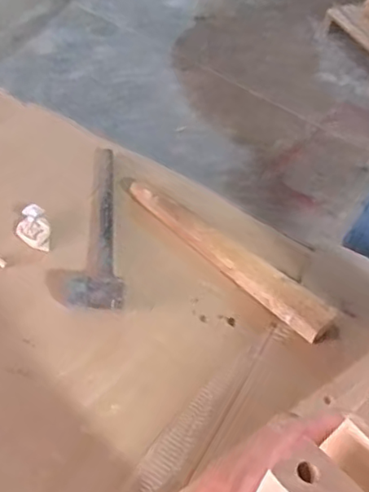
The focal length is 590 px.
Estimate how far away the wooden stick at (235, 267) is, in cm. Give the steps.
Opposite edges: (130, 182), (329, 330)
Real span across the view ≈ 36.4 cm
Span in the image = √((329 − 130)² + (330 − 182)²) = 248 px
Distance from the camera = focal length × real span / span in the image = 590 × 36.4 / 248 = 86.6 cm
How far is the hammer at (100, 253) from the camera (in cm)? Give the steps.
Opposite edges: (110, 148), (94, 308)
Real span across the view ≈ 24.8 cm
Span in the image = √((110 − 94)² + (308 − 148)²) = 161 px
Distance from the camera = focal length × real span / span in the image = 590 × 24.8 / 161 = 90.9 cm
